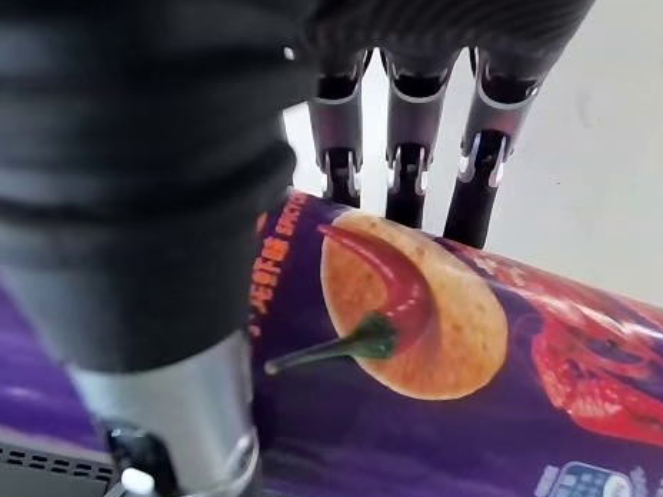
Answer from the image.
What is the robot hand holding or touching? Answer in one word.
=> Canister
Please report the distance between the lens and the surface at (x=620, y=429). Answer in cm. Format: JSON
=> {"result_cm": 8.8}
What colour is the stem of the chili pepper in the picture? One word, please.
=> Green
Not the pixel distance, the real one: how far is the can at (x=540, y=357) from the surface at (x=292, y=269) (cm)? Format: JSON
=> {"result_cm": 5.6}
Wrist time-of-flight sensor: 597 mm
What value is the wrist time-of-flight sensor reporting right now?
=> The wrist time-of-flight sensor is reporting 597 mm.
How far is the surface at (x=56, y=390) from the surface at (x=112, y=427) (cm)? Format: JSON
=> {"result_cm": 2.3}
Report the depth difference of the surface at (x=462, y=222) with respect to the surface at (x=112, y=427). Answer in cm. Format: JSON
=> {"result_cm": 8.2}
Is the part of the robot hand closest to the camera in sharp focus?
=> No, the large dark part nearest the camera on the left looks blurry.
